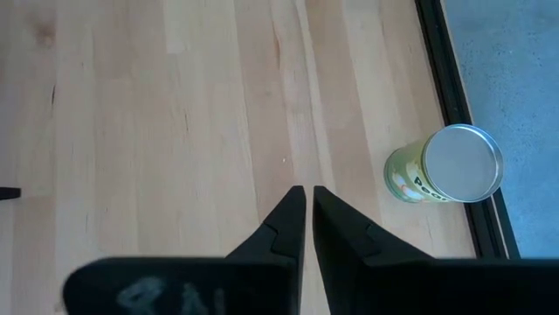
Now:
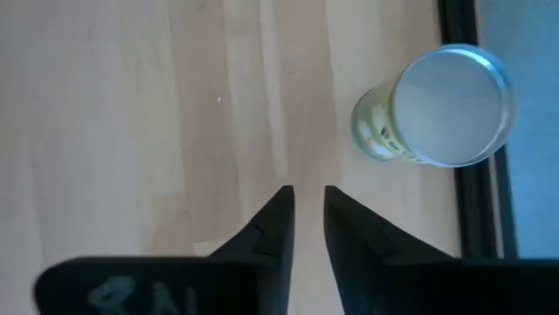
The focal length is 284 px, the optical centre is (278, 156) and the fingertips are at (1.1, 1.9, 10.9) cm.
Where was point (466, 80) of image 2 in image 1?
[469, 145]
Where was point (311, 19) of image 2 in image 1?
[348, 102]
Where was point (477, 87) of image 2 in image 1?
[476, 151]
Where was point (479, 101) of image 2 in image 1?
[480, 158]
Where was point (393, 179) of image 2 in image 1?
[421, 217]
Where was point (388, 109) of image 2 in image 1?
[420, 163]
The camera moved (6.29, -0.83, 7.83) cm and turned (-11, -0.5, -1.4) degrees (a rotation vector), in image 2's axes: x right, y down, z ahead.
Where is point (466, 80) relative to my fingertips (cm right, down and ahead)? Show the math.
Same point in image 1: (469, 145)
Lens distortion: small, but the parallax is too slight for a reliable depth
Depth ≈ 15.7 cm
Right of the camera = (x - centre x) · depth / focal length = (466 - 278) · 15.7 / 284 = 10.4 cm
Down from the camera = (y - centre y) · depth / focal length = (80 - 156) · 15.7 / 284 = -4.2 cm
From the fingertips = (right, down, depth) - fingertips = (10.4, -4.2, 15.7) - (1.1, 1.9, 10.9) = (9.3, -6.1, 4.8) cm
If I closed now, would that point be between the fingertips? no
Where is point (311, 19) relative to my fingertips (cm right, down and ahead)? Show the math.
Same point in image 1: (348, 102)
Lens distortion: small
With the camera's turn undone = (348, 102) rotated by (11, 0.5, 1.4) degrees = (357, 44)
Disparity in x = 357 - 311 = 46 px
Pixels from centre = 357 - 278 = 79 px
Depth = (focal length · move right - pixels from centre · move ahead) / disparity = (284 · 6.29 - 79 · 7.83) / 46 = (1786.36 - 618.57) / 46 = 1167.79 / 46 = 25.4 cm
Right of the camera = (x - centre x) · depth / focal length = (311 - 278) · 25.4 / 284 = 3.0 cm
Down from the camera = (y - centre y) · depth / focal length = (19 - 156) · 25.4 / 284 = -12.3 cm
From the fingertips = (right, down, depth) - fingertips = (3.0, -12.3, 25.4) - (1.1, 1.9, 10.9) = (1.9, -14.2, 14.5) cm
If I closed now, would that point be between the fingertips? no
